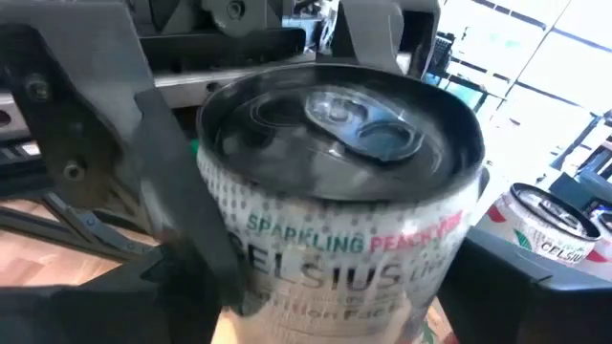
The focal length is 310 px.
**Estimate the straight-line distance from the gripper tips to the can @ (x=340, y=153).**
Estimated at 0.048 meters.

